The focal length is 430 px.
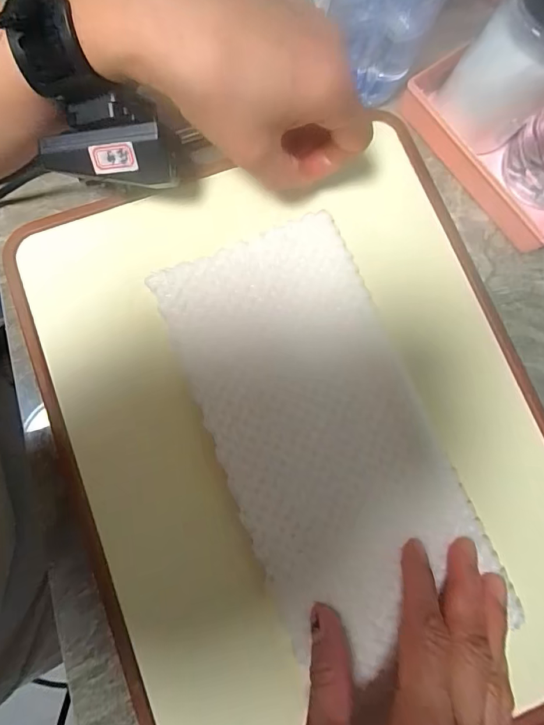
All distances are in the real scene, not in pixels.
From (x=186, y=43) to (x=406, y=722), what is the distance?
0.281 metres

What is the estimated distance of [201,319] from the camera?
0.241 m

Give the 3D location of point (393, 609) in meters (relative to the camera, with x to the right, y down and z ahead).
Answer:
(0.061, 0.124, 0.239)

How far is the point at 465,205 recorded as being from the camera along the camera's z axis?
0.290 m

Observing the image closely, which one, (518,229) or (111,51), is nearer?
(111,51)

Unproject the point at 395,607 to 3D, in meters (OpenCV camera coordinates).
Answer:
(0.061, 0.123, 0.239)

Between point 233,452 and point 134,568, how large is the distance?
79mm

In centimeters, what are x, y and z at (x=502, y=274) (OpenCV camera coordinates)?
(15.0, -6.0, 28.8)

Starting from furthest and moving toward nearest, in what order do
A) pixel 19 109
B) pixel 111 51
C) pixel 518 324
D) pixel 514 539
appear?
pixel 518 324 > pixel 514 539 > pixel 19 109 > pixel 111 51

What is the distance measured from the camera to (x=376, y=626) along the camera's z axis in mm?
237

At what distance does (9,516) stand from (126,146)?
1.014 ft

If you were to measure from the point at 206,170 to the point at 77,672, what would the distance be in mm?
297

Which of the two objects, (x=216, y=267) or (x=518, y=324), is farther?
(x=518, y=324)

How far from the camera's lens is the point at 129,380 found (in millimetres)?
235

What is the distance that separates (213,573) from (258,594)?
0.026m

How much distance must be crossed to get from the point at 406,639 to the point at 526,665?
0.085 m

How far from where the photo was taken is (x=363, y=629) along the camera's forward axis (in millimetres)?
237

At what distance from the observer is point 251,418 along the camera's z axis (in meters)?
0.237

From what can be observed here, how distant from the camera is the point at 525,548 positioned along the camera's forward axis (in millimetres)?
256

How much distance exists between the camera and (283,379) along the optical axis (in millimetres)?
240

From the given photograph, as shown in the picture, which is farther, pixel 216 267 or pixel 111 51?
pixel 216 267

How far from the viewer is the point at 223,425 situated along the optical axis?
9.30 inches

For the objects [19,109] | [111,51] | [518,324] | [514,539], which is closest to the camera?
[111,51]
